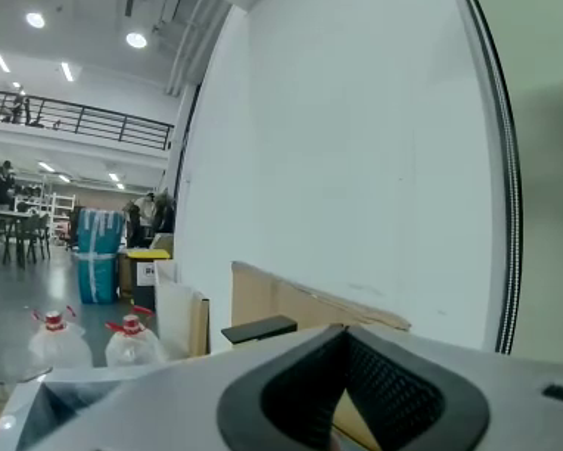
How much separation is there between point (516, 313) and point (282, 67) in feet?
3.02

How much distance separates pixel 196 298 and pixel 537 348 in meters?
1.30

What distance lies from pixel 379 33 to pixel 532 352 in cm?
67.5

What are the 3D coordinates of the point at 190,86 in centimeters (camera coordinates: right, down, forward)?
(-263.7, -369.2, 555.0)

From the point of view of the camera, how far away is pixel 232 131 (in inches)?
39.50

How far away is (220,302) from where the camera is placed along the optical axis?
35.73 inches

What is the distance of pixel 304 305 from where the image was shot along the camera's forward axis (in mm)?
395

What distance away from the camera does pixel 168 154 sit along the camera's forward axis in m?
5.78

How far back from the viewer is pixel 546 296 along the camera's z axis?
7.70 inches

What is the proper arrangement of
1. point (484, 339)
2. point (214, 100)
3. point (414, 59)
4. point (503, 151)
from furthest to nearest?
point (214, 100) → point (503, 151) → point (414, 59) → point (484, 339)

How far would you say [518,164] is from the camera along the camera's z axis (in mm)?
247

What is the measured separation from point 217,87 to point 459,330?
1.91 meters

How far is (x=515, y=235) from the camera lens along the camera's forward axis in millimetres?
250

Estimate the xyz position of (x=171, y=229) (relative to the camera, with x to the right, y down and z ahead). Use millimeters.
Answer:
(-2136, 76, 4346)

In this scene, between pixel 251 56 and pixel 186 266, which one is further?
pixel 186 266

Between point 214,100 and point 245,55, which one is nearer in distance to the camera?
point 245,55

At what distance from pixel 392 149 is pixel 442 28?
198 millimetres

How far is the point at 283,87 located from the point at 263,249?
1.607 ft

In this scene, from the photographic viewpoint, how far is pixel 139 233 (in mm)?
4633

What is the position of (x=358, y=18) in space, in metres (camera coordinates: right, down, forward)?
(0.144, -0.477, 0.372)

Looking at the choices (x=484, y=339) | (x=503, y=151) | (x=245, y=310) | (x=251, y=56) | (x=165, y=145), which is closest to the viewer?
(x=484, y=339)

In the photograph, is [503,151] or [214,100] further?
[214,100]

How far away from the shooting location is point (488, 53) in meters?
0.27
